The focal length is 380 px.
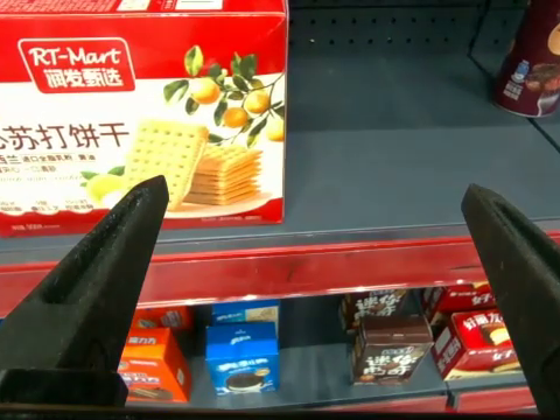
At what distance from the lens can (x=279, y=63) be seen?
188 mm

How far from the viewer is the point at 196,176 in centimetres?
23.2

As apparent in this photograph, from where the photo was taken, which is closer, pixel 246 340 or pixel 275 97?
pixel 275 97

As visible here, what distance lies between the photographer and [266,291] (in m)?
0.267

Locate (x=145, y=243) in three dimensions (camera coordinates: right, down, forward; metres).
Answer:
(-0.039, 0.010, 0.110)

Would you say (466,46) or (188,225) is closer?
(188,225)

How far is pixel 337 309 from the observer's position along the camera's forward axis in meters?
0.656

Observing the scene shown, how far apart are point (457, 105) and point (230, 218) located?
278mm

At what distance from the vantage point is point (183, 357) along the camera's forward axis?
53.0 cm

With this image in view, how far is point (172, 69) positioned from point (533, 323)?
0.577 feet

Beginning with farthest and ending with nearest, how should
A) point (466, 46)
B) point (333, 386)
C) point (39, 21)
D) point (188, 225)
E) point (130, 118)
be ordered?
point (333, 386)
point (466, 46)
point (188, 225)
point (130, 118)
point (39, 21)

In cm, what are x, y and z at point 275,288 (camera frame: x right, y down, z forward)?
(-0.3, 5.5, 26.7)

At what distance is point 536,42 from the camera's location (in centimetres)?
34.2

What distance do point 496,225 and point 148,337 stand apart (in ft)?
1.514

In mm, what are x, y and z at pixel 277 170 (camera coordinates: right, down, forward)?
(-2, -24, 234)

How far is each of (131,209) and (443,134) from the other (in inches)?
12.71

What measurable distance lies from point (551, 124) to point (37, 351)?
17.80 inches

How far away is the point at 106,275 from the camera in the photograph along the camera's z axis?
86 millimetres

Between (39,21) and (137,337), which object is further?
(137,337)

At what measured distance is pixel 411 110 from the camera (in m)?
0.383

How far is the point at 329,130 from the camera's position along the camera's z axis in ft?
1.160

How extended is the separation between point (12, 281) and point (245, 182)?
0.555 feet

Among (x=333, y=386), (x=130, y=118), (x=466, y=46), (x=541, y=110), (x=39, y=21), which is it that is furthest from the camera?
(x=333, y=386)
